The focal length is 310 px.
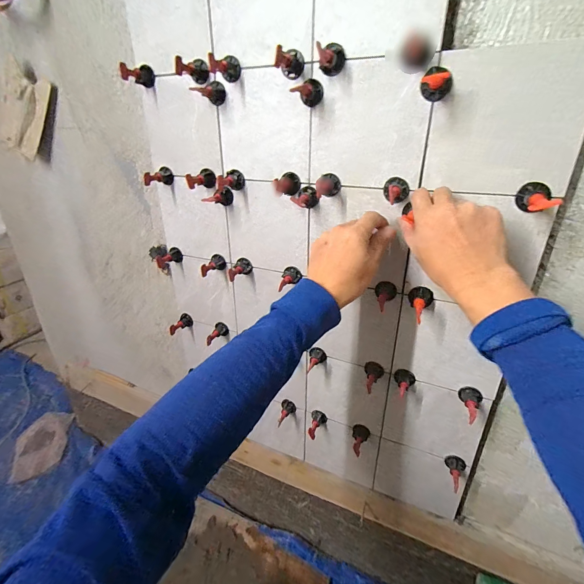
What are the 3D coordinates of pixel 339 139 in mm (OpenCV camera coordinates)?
(63, -206, 390)

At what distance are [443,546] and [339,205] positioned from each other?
682 mm

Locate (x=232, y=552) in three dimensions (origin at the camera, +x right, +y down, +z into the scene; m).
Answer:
(-0.162, 0.703, 0.899)

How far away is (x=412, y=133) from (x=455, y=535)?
0.710 m

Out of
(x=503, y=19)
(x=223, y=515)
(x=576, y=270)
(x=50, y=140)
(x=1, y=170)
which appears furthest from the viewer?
(x=223, y=515)

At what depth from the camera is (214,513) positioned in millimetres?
964

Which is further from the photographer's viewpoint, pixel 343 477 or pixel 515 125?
pixel 343 477

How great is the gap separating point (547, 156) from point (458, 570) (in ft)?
2.838

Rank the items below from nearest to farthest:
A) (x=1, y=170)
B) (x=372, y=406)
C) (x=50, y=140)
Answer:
(x=372, y=406), (x=50, y=140), (x=1, y=170)

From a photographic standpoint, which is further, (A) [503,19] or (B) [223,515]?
(B) [223,515]

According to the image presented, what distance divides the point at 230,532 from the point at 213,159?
3.283ft

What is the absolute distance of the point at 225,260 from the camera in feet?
1.818

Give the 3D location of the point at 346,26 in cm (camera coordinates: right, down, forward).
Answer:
(6.4, -31.4, 33.5)

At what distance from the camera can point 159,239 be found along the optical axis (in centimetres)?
63.7

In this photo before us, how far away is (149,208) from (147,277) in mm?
165

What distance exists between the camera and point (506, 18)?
0.963 feet

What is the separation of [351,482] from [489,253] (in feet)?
1.911

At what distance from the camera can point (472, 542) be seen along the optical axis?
0.604 m

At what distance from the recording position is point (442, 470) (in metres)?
0.565

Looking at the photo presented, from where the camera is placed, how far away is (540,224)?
344 mm

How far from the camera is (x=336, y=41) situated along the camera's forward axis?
1.128 feet

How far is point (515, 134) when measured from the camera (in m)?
0.322

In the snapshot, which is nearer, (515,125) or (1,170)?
(515,125)
